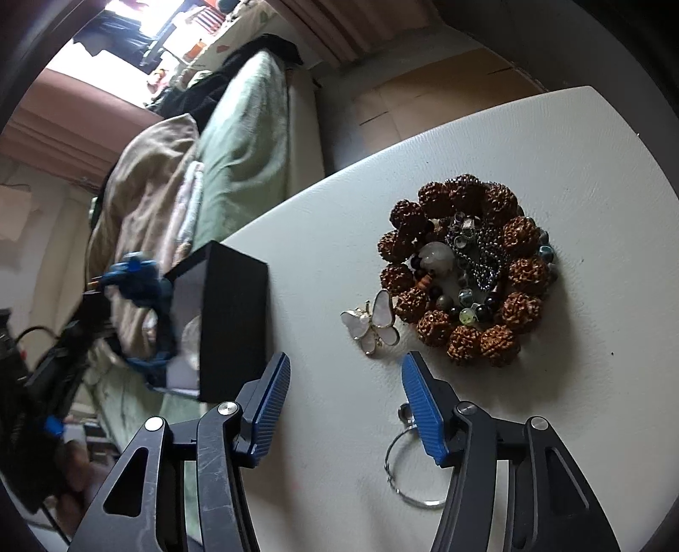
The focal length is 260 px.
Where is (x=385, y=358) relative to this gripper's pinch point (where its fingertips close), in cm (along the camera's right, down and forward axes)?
(2.3, 0.1, 1.4)

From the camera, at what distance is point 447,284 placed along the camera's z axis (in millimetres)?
122

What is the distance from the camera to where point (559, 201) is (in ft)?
0.331

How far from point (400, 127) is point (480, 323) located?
87.7 centimetres

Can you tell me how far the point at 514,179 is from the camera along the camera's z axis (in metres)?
0.119

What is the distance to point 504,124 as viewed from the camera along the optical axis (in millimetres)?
125

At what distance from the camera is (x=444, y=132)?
15.2 centimetres

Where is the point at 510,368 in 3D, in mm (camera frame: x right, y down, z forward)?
(81, 37, 104)

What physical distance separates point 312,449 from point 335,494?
0.119 feet

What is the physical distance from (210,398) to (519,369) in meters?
0.176

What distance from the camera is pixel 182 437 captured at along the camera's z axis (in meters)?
0.061

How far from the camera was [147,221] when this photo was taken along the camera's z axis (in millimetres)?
369

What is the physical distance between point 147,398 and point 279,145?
0.623 m

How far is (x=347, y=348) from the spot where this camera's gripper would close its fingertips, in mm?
29

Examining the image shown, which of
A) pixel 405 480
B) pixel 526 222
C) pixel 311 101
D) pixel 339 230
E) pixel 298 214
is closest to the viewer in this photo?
pixel 526 222

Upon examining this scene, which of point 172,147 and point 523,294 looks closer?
point 523,294

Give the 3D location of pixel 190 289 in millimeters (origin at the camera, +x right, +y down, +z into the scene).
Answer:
(-158, -3, 239)

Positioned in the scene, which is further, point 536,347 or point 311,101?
point 311,101

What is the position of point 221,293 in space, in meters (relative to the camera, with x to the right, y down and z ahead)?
(-0.085, 0.001, 0.169)

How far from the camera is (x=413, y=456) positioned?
0.388 feet

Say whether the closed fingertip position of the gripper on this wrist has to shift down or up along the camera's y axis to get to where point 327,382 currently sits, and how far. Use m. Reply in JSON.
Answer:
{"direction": "down", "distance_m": 0.021}

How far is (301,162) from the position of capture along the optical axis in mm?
616

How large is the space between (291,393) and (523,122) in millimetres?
252

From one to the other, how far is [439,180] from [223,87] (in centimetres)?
95.4

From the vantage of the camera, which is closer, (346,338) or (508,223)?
(508,223)

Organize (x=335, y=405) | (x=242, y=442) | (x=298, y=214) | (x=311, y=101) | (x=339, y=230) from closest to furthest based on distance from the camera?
(x=242, y=442)
(x=335, y=405)
(x=339, y=230)
(x=298, y=214)
(x=311, y=101)

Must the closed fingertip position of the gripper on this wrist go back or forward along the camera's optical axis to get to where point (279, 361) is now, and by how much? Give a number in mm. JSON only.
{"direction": "back", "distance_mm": 25}
